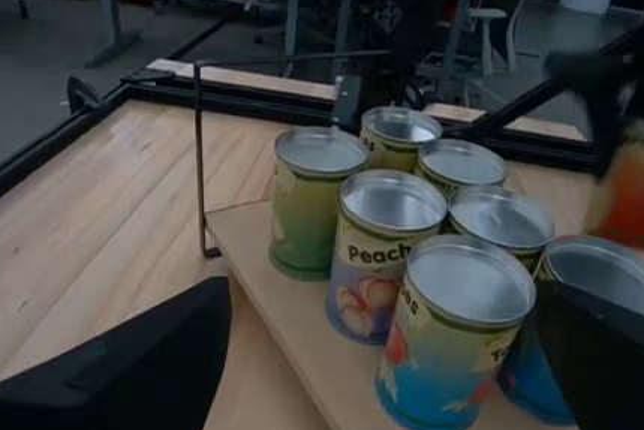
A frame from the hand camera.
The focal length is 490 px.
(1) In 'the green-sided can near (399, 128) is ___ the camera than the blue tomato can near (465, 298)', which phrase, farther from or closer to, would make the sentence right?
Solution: Farther from
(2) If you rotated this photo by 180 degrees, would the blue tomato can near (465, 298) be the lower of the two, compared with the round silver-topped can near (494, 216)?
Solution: No
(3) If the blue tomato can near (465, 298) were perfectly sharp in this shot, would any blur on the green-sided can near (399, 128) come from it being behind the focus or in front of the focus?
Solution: Behind the focus
